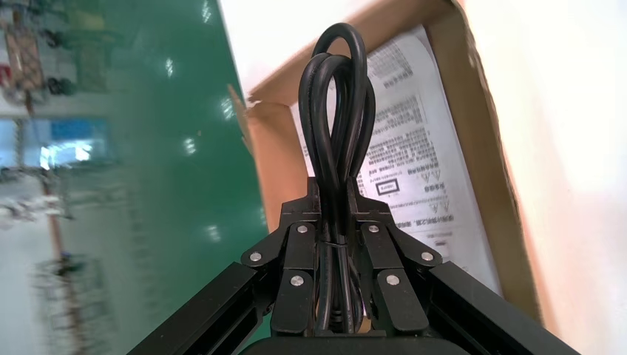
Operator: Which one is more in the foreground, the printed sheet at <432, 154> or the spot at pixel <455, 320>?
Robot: The spot at pixel <455, 320>.
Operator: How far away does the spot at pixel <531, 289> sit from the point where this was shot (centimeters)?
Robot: 20.1 cm.
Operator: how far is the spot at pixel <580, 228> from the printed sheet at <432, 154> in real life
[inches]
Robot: 3.7 in.
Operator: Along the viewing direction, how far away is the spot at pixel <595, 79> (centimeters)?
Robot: 16.5 cm.
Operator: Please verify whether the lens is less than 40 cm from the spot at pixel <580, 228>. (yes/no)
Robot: Yes.
